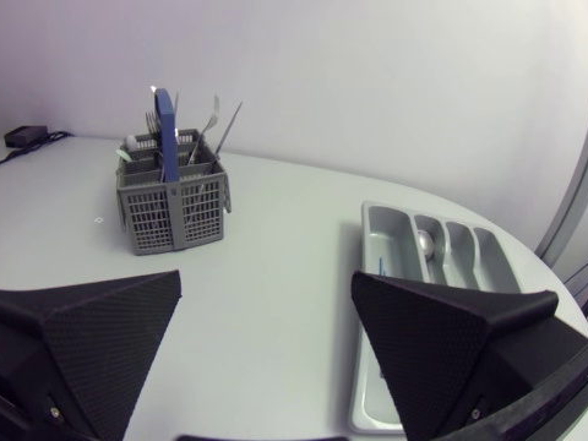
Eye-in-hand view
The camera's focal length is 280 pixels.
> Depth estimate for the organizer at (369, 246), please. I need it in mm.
Around 374 millimetres.
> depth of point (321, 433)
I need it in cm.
I'd estimate 21.1 centimetres.
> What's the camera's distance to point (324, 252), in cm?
I'd say 43.5 centimetres.
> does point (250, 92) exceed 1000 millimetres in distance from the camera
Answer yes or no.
No.
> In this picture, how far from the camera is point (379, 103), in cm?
The camera is 60.8 centimetres from point (379, 103).
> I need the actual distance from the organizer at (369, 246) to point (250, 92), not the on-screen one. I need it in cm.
Around 49.0 centimetres.
